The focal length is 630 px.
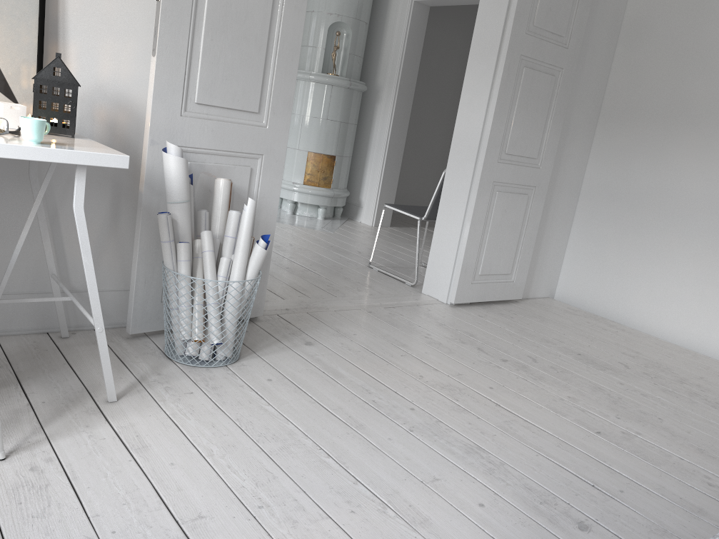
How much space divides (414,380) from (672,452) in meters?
0.98

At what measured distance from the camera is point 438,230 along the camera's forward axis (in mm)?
3891

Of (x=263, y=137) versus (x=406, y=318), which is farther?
(x=406, y=318)

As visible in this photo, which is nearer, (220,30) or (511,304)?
(220,30)

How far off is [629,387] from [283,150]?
1.92 metres

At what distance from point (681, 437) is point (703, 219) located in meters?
1.79

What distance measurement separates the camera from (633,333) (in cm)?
392

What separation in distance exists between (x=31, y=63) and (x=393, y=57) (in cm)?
437

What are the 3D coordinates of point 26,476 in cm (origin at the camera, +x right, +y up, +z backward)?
(-82, -51, -156)

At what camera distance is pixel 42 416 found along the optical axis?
1839 millimetres

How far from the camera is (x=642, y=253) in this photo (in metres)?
4.06

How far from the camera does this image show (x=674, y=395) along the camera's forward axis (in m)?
2.95

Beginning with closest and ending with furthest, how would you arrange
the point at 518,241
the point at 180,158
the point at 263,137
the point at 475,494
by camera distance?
1. the point at 475,494
2. the point at 180,158
3. the point at 263,137
4. the point at 518,241

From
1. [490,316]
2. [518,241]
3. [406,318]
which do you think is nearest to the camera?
[406,318]

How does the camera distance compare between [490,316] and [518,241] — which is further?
[518,241]

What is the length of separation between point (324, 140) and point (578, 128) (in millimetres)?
2491

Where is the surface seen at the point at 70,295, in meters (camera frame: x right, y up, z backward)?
(-0.97, -0.09, -2.13)

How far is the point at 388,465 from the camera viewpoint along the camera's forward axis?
190 centimetres

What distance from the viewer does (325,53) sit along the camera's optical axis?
583cm

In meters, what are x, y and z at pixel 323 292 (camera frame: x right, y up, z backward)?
(-0.21, -0.13, -3.65)

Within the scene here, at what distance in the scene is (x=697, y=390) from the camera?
3072mm

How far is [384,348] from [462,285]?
106cm

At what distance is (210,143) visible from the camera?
2.51 m
